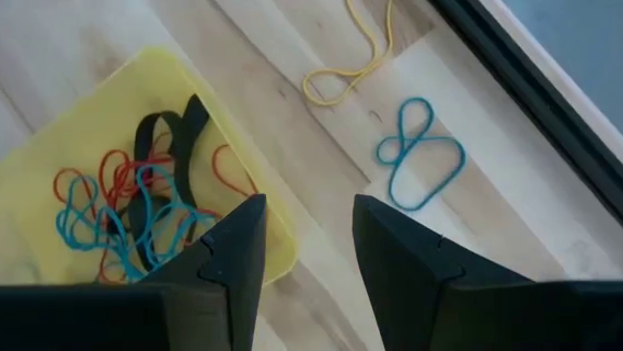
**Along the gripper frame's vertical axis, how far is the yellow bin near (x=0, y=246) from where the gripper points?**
It's 5.9in down.

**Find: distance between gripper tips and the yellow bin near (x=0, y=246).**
I estimate 14.8in.

